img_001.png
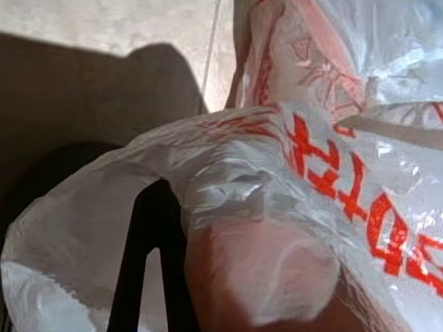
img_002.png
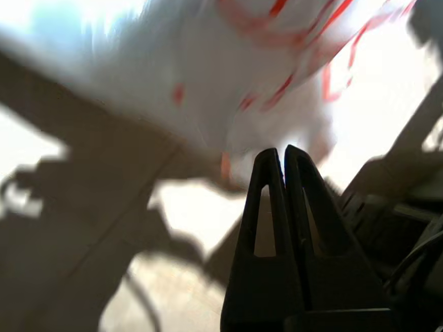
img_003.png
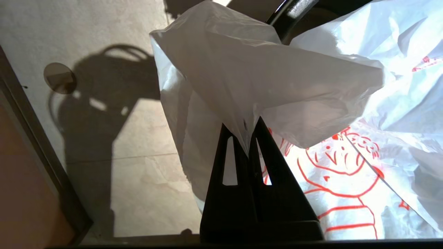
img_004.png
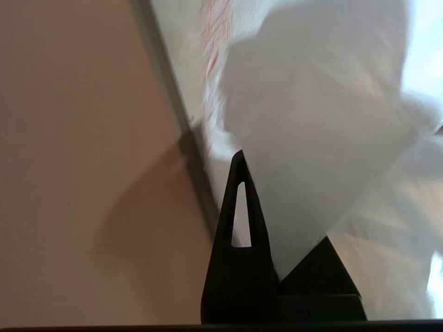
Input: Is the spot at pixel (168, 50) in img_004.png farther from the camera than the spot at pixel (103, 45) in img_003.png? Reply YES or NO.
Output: YES
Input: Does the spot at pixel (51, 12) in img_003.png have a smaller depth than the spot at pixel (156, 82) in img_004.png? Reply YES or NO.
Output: YES
